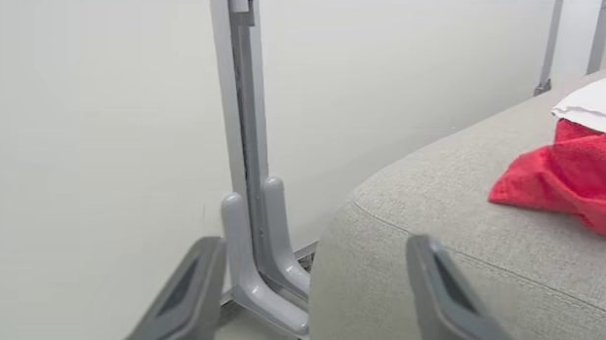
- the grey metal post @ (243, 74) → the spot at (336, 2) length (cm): 20.1
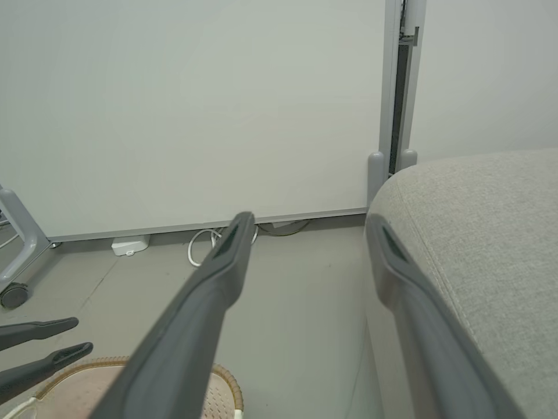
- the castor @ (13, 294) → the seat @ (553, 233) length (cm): 107.1
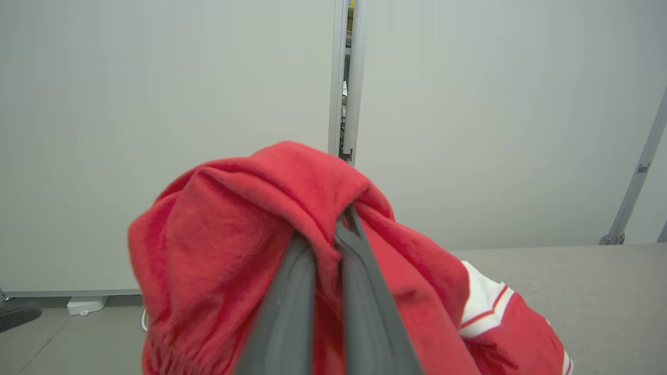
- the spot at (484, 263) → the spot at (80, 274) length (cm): 103.7
